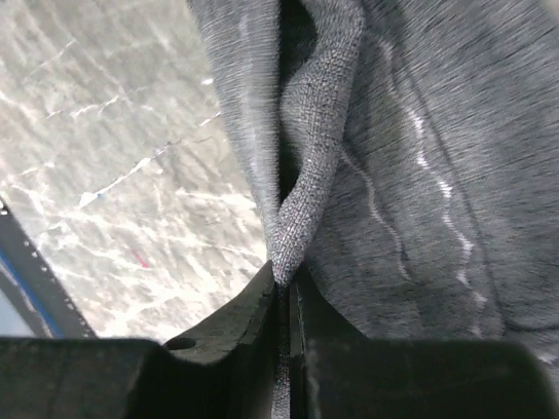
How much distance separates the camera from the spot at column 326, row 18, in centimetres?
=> It's about 11.2 cm away.
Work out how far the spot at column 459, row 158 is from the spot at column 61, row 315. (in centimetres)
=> Best guess: 37.2 cm.
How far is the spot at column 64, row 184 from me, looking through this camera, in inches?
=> The spot at column 64, row 184 sits about 10.6 in away.
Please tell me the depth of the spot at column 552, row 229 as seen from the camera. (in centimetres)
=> The camera is 11.7 cm from the spot at column 552, row 229.
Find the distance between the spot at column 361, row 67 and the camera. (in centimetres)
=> The spot at column 361, row 67 sits about 12.3 cm away.
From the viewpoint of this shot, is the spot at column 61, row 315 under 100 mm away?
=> Nope.
